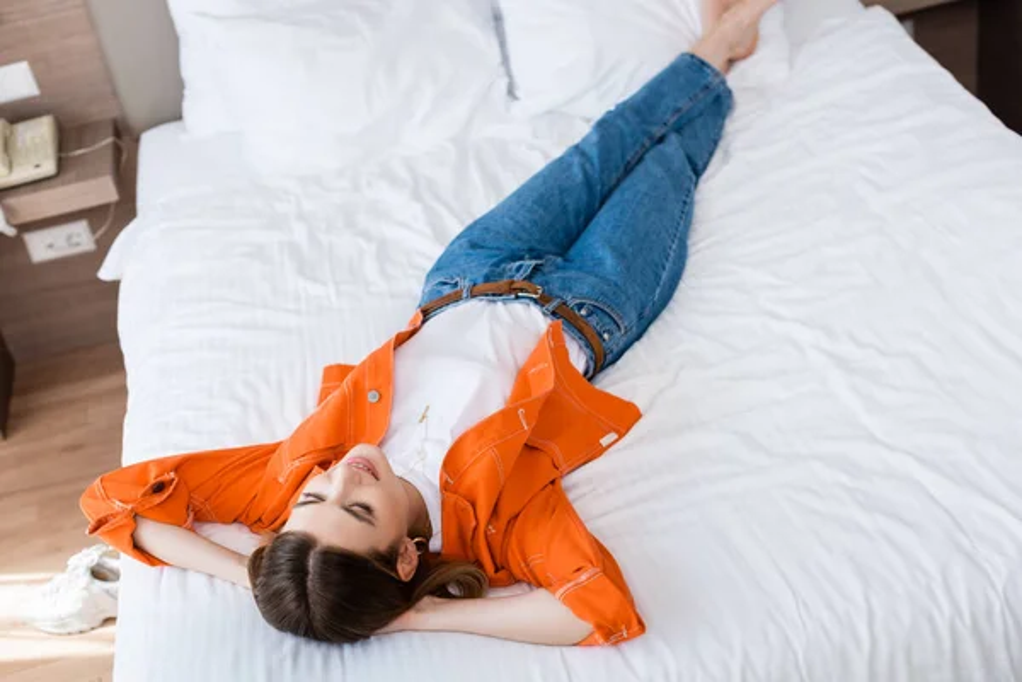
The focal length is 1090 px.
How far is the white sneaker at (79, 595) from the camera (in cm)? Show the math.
Edge pixels: (28, 603), (117, 603)
Physical span across the line of sight ~ 16.7 cm
Apparent span = 117 - 28 = 89 px
Depth = focal length * physical span / apparent span = 1090 * 16.7 / 89 = 204.5 cm
